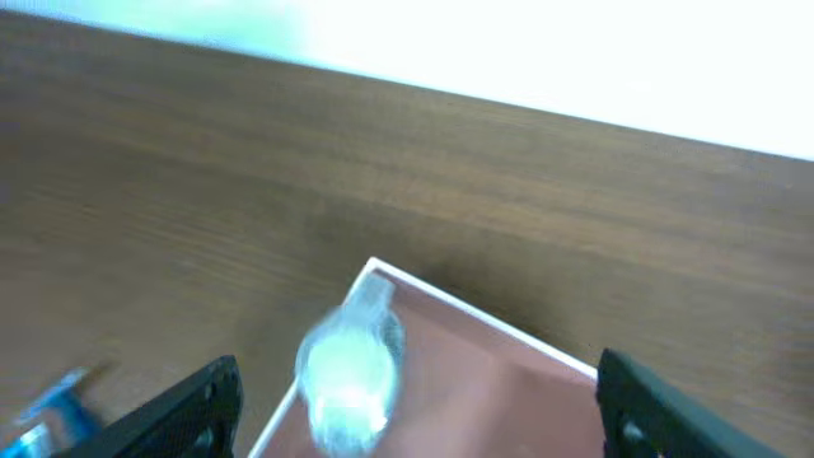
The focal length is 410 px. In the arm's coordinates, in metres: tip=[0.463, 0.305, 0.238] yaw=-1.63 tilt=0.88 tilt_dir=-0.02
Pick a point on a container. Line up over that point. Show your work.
Container: pixel (510, 407)
Where the gripper would land: (415, 412)
Offset right in the image ≈ 0.071 m
Offset up in the image ≈ 0.004 m
Image right, in the arm's axes = (cos(yaw), sin(yaw)) = (cos(-1.63), sin(-1.63)) = (-0.059, -0.998)
Image up, in the arm's axes = (-sin(yaw), cos(yaw)) = (0.998, -0.059)
Move = offset right × image right + offset up × image up = 0.071 × (-0.059, -0.998) + 0.004 × (0.998, -0.059) = (0.000, -0.071) m
New position = tip + move = (0.463, 0.305) + (0.000, -0.071) = (0.463, 0.234) m
Length of the move = √(0.000² + (-0.071)²) = 0.071 m
Lined up to begin with (within 0.02 m)? 0.071 ≥ 0.02, so no
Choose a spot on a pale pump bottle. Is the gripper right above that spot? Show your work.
Pale pump bottle: pixel (346, 374)
Where the gripper would land: (415, 412)
Offset right in the image ≈ -0.027 m
Offset up in the image ≈ 0.008 m
Image right, in the arm's axes = (cos(yaw), sin(yaw)) = (cos(-1.63), sin(-1.63)) = (-0.059, -0.998)
Image up, in the arm's axes = (-sin(yaw), cos(yaw)) = (0.998, -0.059)
Move = offset right × image right + offset up × image up = -0.027 × (-0.059, -0.998) + 0.008 × (0.998, -0.059) = (0.010, 0.026) m
New position = tip + move = (0.463, 0.305) + (0.010, 0.026) = (0.473, 0.331) m
Length of the move = √(0.010² + 0.026²) = 0.028 m
Lined up (within 0.02 m)? 0.028 ≥ 0.02, so no
